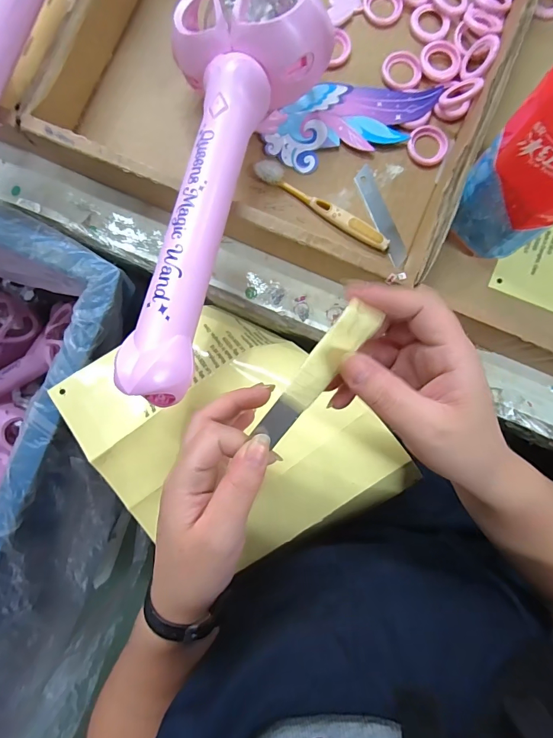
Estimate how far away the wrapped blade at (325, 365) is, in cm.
22.0
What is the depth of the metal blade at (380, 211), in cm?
36.4
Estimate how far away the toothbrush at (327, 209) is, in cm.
35.6
